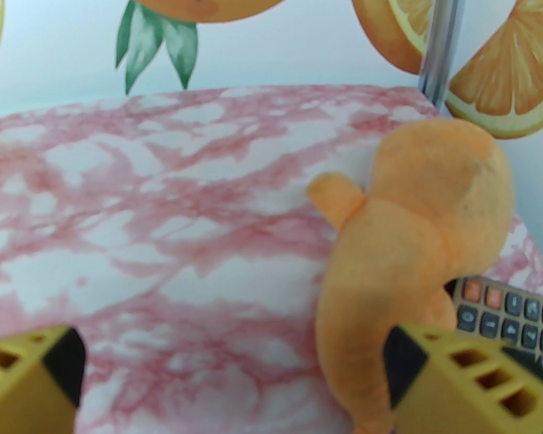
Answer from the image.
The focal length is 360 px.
<question>Depth of the orange plush toy at x=413, y=244 from the viewer?
1) 0.173 m 2) 0.340 m</question>
<answer>1)</answer>
<question>For the spot at x=435, y=203 and the spot at x=56, y=120, which is farther from the camera?
1) the spot at x=435, y=203 2) the spot at x=56, y=120</question>
<answer>2)</answer>
<question>Any idea how far the orange plush toy at x=413, y=244 is from the spot at x=82, y=7?
1) 0.421 m 2) 0.759 m</question>
<answer>1)</answer>
<question>I want to know how far the spot at x=310, y=48 is from the calculator at x=512, y=313.
1) 0.816 m 2) 0.374 m</question>
<answer>2)</answer>
<question>Based on this photo, what's the distance between the spot at x=435, y=203 and the spot at x=56, y=120?
1) 0.197 m 2) 0.096 m 3) 0.404 m</question>
<answer>3)</answer>
<question>Report the depth value at the calculator at x=512, y=313.
1) 0.848 m 2) 0.399 m 3) 0.089 m 4) 0.188 m</question>
<answer>4)</answer>
